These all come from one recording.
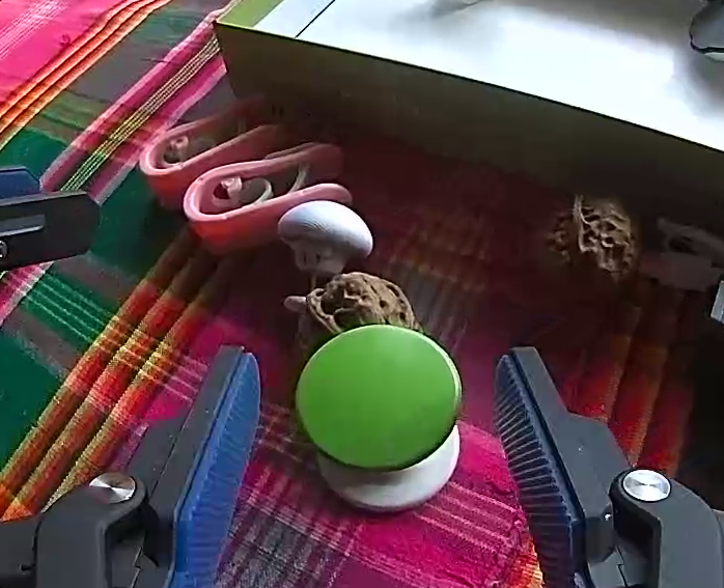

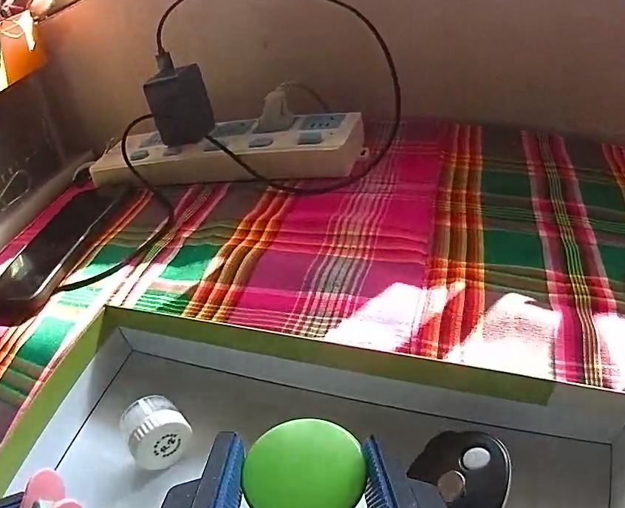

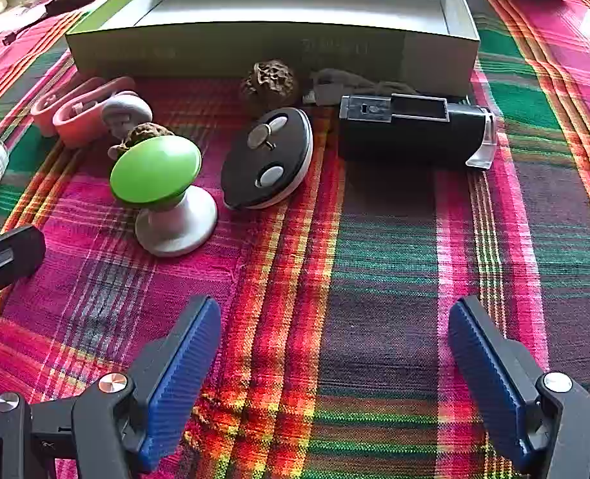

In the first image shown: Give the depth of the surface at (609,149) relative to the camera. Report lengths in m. 0.162
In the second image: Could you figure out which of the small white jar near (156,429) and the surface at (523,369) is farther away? surface at (523,369)
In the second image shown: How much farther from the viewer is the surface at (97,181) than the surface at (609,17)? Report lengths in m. 0.119
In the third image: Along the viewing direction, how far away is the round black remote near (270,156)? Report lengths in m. 0.142
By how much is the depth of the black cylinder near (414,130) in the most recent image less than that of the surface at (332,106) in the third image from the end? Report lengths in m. 0.059
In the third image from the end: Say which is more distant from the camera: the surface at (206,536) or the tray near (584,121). tray near (584,121)
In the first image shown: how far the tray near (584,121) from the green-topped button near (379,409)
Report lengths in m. 0.095
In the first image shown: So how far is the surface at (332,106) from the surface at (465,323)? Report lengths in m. 0.088
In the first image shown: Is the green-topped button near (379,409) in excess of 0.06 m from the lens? yes
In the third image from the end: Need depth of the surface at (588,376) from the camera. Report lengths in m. 0.154
